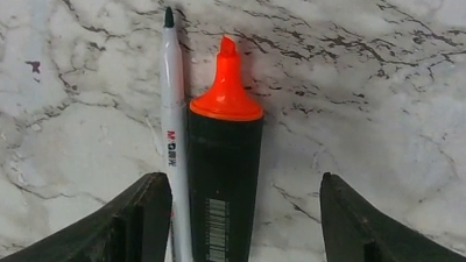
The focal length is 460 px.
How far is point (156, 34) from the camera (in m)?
0.171
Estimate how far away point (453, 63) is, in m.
0.154
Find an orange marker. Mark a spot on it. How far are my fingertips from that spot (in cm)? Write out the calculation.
Where the fingertips would meet: at (243, 185), depth: about 14.9 cm
Orange marker: at (225, 119), depth: about 16.0 cm
Ahead = object depth - fingertip depth = 16.0 - 14.9 = 1.1 cm
Right of the fingertips: about -0.7 cm
Down from the fingertips: about -2.2 cm
Total distance = sqrt(ahead^2 + right^2 + down^2) = sqrt(1.1^2 + (-0.7)^2 + (-2.2)^2) = 2.6 cm
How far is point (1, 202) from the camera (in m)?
0.220
